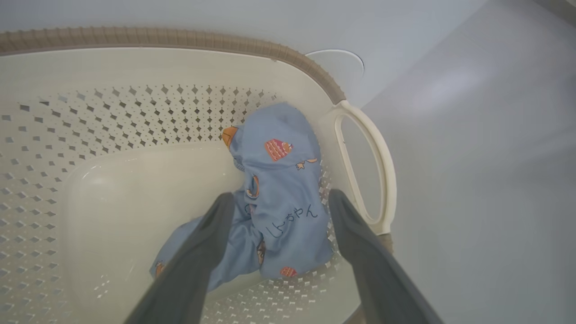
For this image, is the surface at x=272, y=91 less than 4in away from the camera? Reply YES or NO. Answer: NO
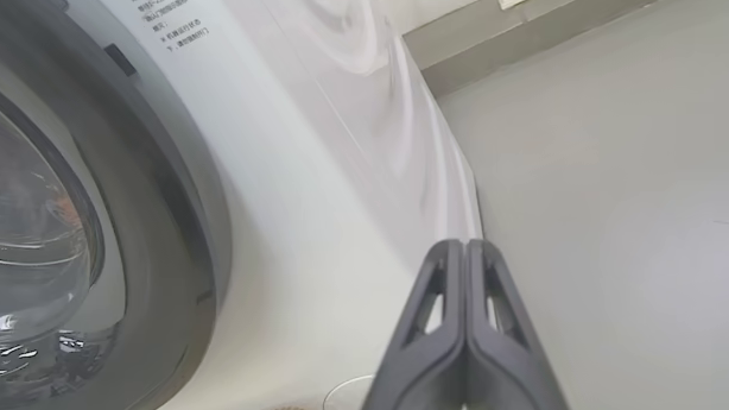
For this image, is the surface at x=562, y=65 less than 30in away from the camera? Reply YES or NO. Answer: NO
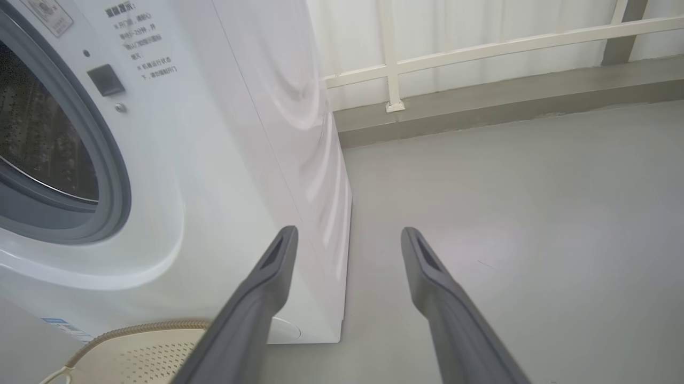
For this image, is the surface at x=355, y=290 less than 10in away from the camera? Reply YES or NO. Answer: NO
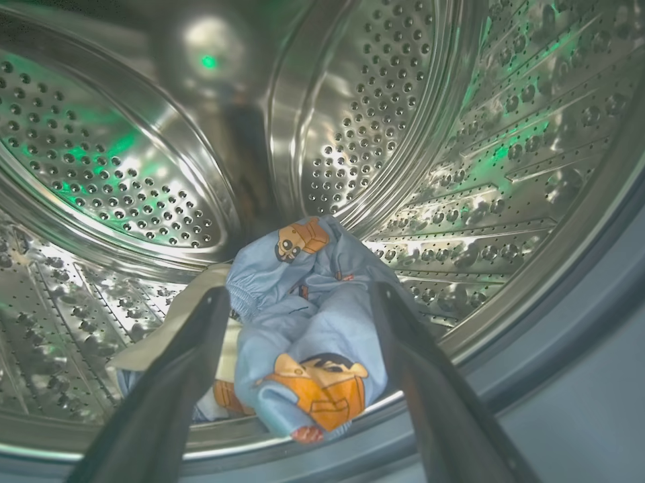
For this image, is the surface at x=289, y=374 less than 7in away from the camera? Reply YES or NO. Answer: YES
